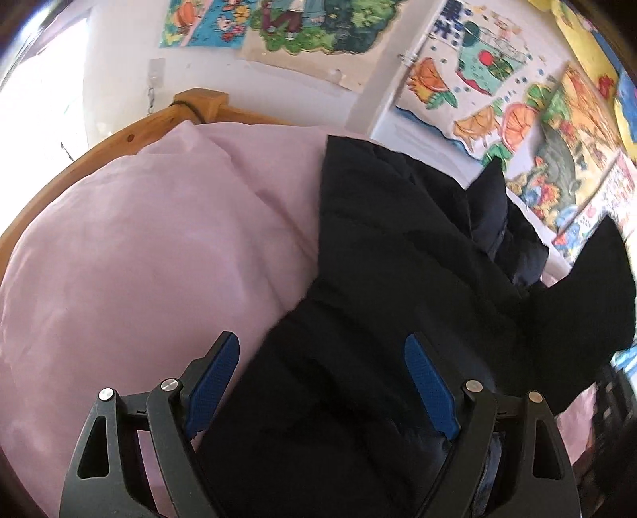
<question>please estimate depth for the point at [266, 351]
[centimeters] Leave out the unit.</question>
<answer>13.8</answer>
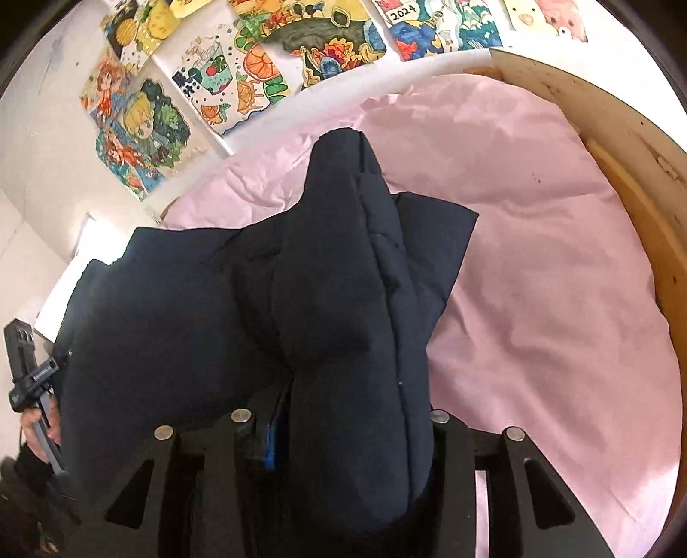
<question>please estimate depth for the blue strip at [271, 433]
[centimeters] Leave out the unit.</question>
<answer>7.4</answer>
